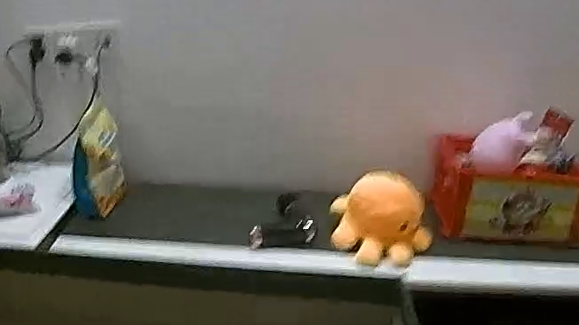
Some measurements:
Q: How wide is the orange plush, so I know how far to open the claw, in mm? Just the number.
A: 150
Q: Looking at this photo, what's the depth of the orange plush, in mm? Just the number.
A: 963
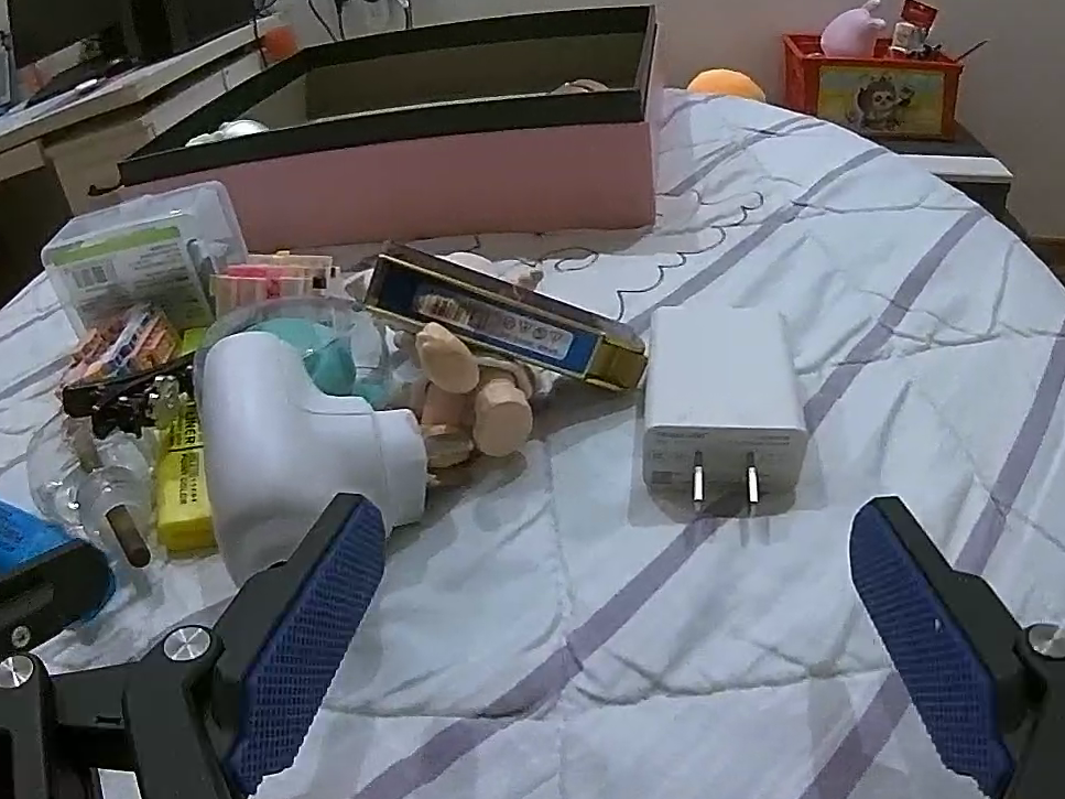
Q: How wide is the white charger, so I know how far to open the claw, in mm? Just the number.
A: 37
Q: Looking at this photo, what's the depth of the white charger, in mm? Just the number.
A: 163
